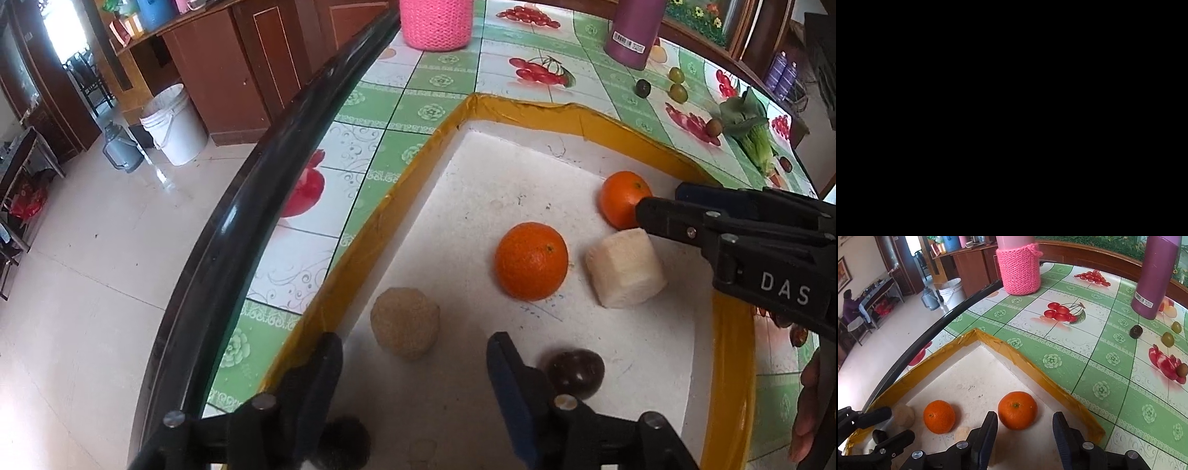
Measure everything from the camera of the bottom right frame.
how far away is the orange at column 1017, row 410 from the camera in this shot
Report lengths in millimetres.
126 millimetres from the camera.

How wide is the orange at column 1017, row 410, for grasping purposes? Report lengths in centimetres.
Close to 3.5 centimetres.

